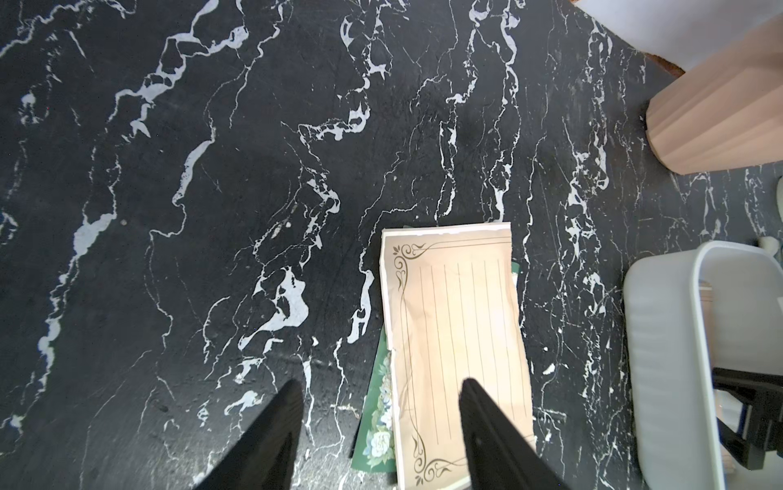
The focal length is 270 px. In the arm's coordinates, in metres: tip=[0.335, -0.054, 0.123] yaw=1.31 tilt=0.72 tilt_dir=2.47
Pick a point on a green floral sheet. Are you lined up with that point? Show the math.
Green floral sheet: pixel (380, 407)
Going straight down, the gripper lands at: (332, 342)
Gap right in the image ≈ 0.037 m
Gap up in the image ≈ -0.044 m
Image right, in the arm's axes = (cos(yaw), sin(yaw)) = (cos(1.31), sin(1.31)) = (0.258, 0.966)
Image up, in the arm's axes = (-sin(yaw), cos(yaw)) = (-0.966, 0.258)
Move = gap right × image right + gap up × image up = 0.037 × (0.258, 0.966) + (-0.044) × (-0.966, 0.258) = (0.052, 0.024) m
New position = tip + move = (0.335, -0.054) + (0.052, 0.024) = (0.387, -0.030) m
Length of the move = √(0.052² + 0.024²) = 0.057 m
Lined up (within 0.02 m)? 0.057 ≥ 0.02, so no
